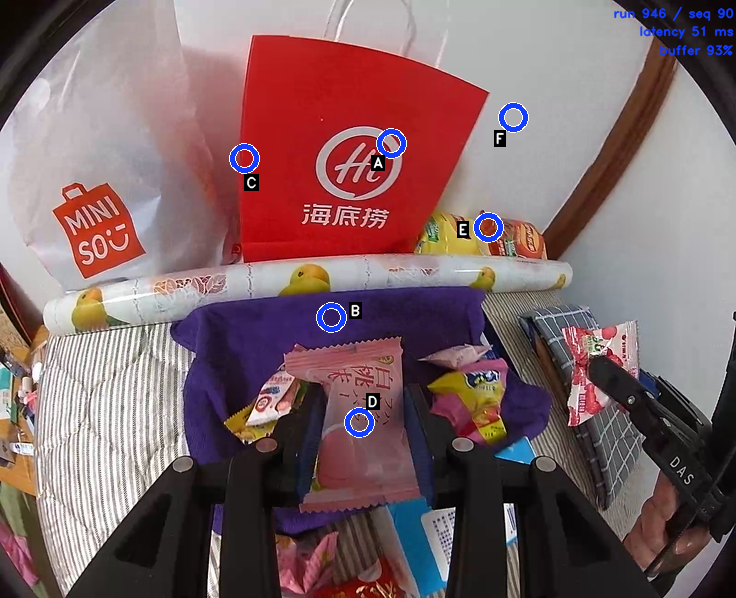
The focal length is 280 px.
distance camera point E about 48.2 cm
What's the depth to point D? about 10.3 cm
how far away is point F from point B about 42.5 cm
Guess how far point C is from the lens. about 20.4 cm
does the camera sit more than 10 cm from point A yes
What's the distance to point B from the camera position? about 30.2 cm
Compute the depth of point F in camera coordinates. about 31.9 cm
